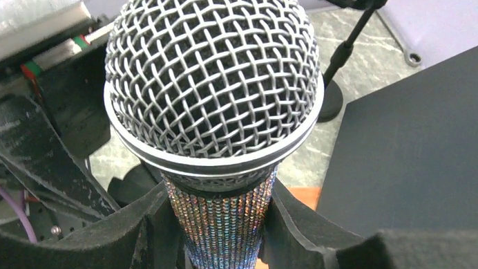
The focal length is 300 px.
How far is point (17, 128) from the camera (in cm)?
11.4
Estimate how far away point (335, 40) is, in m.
0.666
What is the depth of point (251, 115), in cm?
6.7
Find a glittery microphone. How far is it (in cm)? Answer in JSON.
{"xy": [213, 95], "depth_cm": 6.4}
